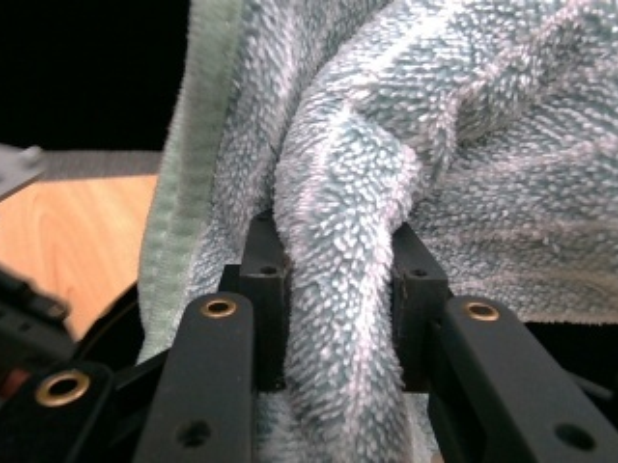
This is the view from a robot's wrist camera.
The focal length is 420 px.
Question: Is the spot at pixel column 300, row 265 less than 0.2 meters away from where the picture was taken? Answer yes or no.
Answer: yes

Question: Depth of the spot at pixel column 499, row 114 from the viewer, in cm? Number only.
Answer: 9.5

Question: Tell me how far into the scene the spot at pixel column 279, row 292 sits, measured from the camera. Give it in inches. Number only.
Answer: 3.0

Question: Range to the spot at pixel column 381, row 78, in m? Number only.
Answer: 0.086

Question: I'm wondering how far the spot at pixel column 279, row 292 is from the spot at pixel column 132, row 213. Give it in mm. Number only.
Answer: 360

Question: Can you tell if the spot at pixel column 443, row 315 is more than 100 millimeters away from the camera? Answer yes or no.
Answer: no

